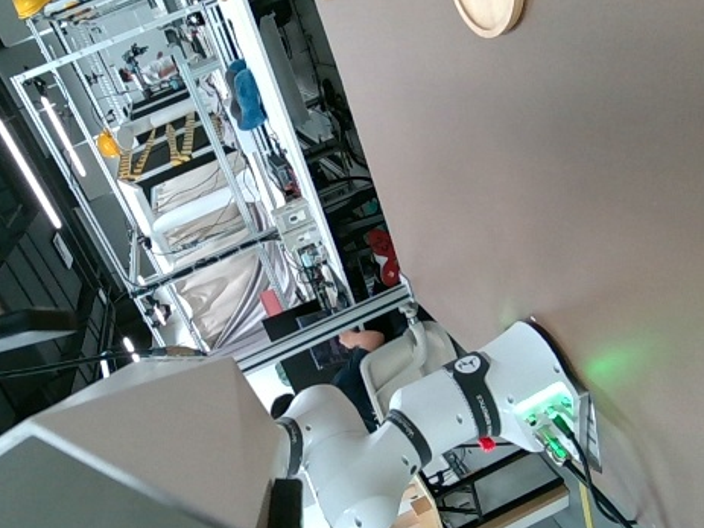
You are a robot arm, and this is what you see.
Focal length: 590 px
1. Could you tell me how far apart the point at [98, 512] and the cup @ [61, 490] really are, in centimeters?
1.4
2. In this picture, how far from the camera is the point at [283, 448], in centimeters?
19.8
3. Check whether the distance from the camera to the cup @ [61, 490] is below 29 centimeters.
yes
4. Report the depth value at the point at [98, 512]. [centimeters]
16.6
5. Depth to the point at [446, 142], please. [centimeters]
95.9
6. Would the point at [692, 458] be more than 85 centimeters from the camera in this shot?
no
